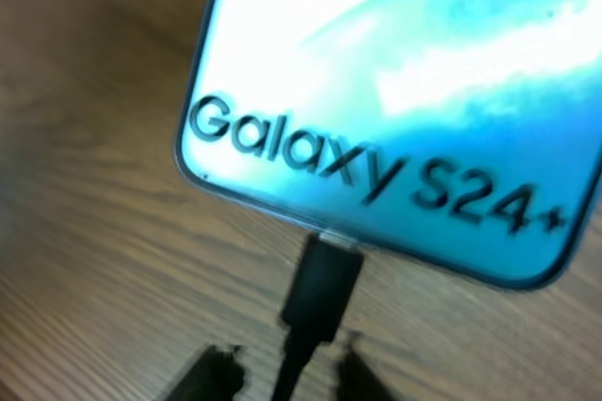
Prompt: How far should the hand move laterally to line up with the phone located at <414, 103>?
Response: Right 0.021 m.

